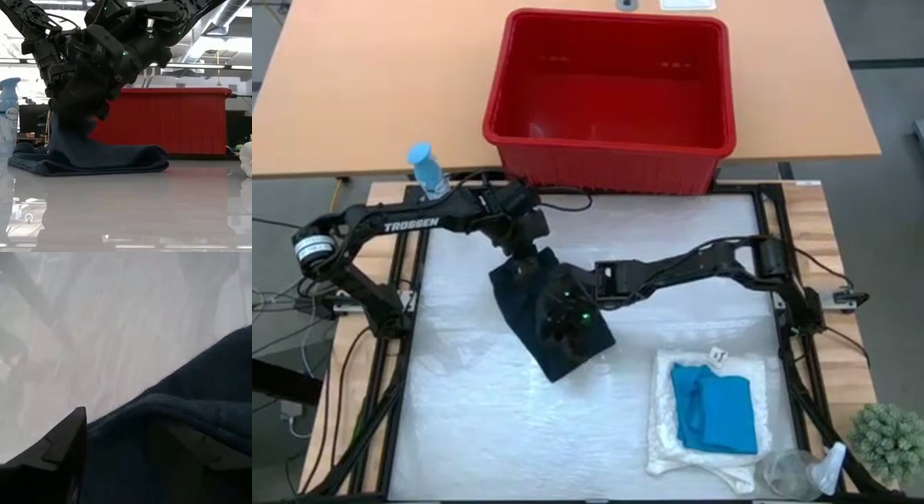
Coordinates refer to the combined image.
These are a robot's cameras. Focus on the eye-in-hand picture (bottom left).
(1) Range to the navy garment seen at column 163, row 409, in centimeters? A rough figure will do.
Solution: Depth: 10 centimeters.
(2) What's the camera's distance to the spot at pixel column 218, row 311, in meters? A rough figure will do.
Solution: It's 0.22 meters away.
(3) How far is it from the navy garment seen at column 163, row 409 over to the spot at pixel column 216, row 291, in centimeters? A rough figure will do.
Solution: Approximately 17 centimeters.
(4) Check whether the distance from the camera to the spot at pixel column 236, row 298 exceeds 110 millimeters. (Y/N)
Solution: Y.
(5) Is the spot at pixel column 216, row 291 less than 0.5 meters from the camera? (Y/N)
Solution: Y.
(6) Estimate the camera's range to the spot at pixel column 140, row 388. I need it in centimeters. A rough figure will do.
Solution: 20 centimeters, roughly.
